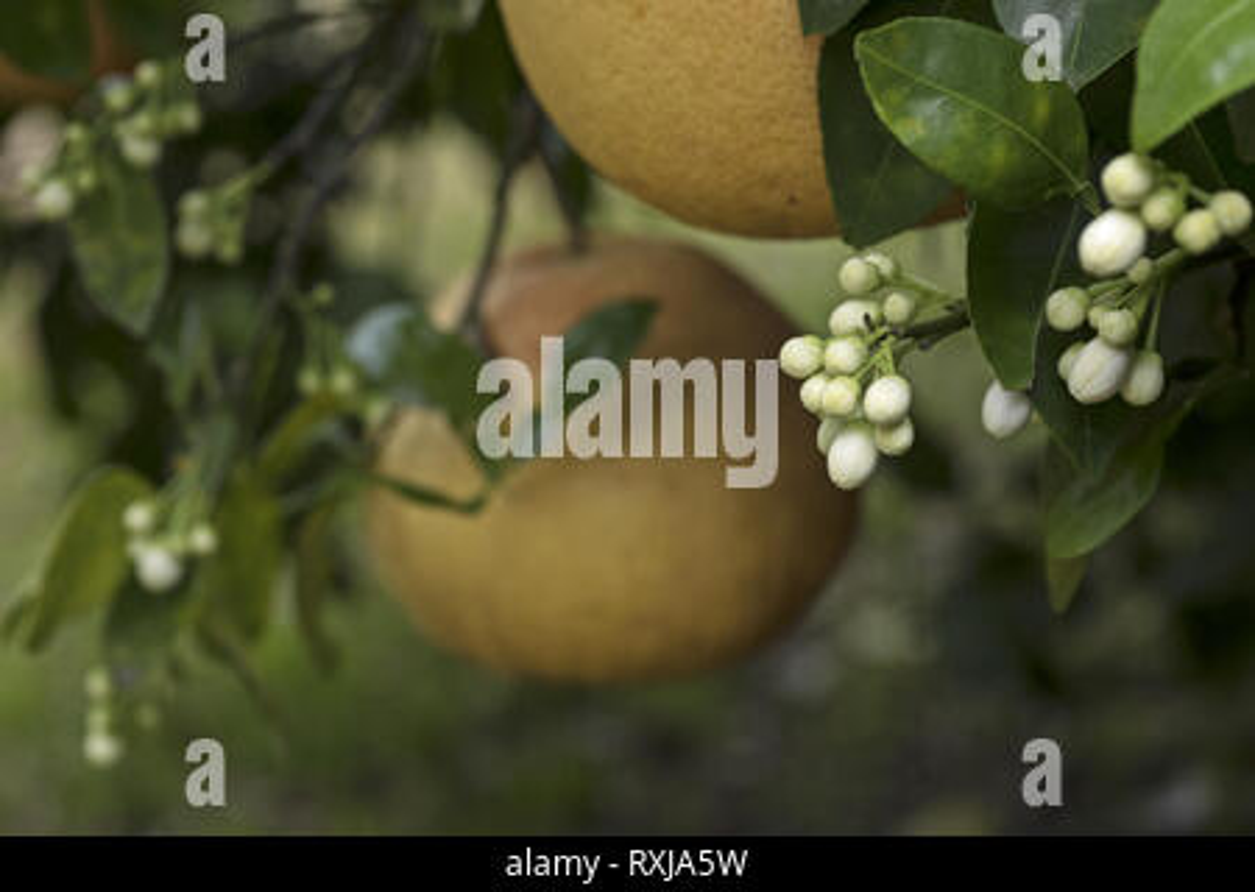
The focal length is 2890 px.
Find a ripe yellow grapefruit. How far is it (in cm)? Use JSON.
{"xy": [603, 514], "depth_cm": 77.8}
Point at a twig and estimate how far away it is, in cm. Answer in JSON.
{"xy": [503, 202], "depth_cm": 79.1}
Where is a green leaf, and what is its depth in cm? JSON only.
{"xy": [974, 110], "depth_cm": 53.9}
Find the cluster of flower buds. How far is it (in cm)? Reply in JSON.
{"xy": [860, 369], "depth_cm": 54.5}
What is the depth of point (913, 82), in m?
0.54
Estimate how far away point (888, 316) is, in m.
0.57
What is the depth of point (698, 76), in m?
0.61
